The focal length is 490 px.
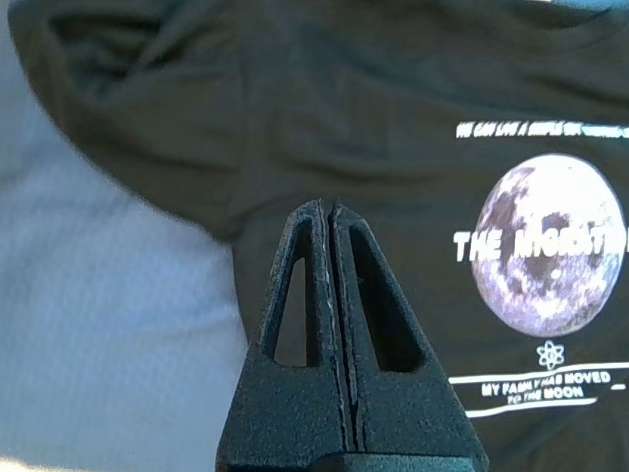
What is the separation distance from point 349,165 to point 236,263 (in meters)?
0.094

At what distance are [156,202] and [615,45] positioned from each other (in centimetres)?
33.8

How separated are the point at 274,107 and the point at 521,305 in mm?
226

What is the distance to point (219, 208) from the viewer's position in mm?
291

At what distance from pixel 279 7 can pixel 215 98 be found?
0.070 m

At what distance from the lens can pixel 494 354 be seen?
1.169 feet

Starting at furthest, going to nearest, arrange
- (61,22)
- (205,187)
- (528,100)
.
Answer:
(528,100) → (205,187) → (61,22)

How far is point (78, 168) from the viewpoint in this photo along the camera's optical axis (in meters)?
0.286

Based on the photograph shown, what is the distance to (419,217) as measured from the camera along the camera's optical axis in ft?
1.090

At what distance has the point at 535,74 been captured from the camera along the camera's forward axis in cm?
34.7

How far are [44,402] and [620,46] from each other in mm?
465

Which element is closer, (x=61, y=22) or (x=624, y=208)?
(x=61, y=22)

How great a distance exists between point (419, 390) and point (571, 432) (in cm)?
36.9

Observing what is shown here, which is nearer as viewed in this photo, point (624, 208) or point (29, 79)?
point (29, 79)

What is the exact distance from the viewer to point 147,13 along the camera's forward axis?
253 mm

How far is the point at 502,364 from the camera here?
0.358 metres

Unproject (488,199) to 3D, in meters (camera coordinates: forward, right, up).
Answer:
(0.347, 0.119, 0.025)

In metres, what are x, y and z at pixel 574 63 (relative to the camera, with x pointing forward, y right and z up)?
(0.355, 0.182, 0.121)

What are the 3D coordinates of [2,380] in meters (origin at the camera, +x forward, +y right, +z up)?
(0.299, -0.199, -0.092)

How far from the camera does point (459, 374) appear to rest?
35.0cm

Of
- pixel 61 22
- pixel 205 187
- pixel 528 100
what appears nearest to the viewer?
pixel 61 22

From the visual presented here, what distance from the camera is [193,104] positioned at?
260mm

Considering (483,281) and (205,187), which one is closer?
(205,187)
